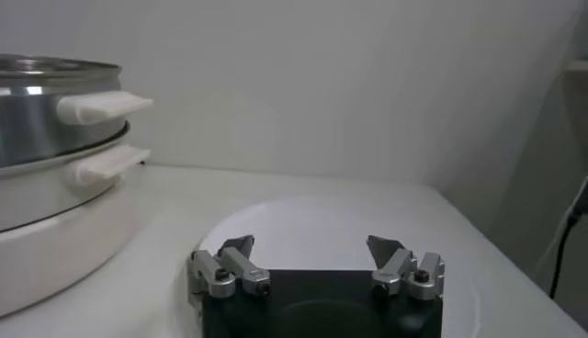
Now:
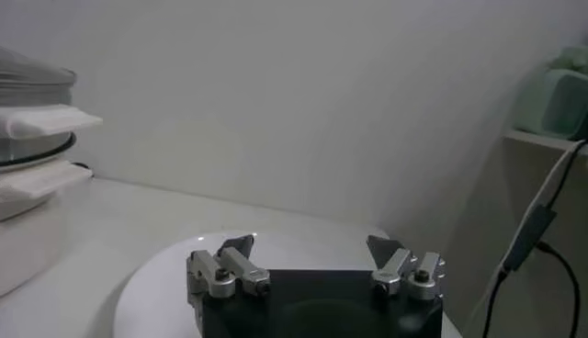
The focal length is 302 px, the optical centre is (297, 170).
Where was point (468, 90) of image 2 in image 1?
[518, 24]
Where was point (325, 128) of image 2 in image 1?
[363, 88]
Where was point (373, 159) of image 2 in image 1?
[416, 114]
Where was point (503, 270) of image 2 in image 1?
[573, 215]
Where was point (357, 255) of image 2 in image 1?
[410, 213]
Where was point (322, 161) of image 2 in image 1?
[362, 123]
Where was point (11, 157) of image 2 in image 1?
[79, 144]
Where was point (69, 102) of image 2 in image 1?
[120, 88]
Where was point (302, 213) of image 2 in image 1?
[347, 178]
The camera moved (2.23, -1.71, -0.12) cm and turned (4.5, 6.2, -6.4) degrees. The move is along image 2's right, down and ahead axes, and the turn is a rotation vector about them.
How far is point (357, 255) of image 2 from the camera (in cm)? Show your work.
Same point in image 1: (410, 213)
Lens distortion: small
With the camera's turn undone = (410, 213) rotated by (-4.5, -6.2, 6.4) degrees = (369, 246)
Shift in x = 369 − 357 = 12 px
Pixels from centre = 369 − 297 = 72 px
Depth = (focal length × move right − pixels from centre × move ahead) / shift = (302 × 2.23 − 72 × (-0.12)) / 12 = (673.46 − (-8.64)) / 12 = 682.1 / 12 = 56.8 cm
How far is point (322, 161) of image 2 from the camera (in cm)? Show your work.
Same point in image 1: (362, 123)
Lens distortion: small
With the camera's turn undone = (362, 123) rotated by (-4.5, -6.2, 6.4) degrees = (331, 153)
Shift in x = 331 − 322 = 9 px, too small to triangulate
Depth by eye ≈ 66.0 cm
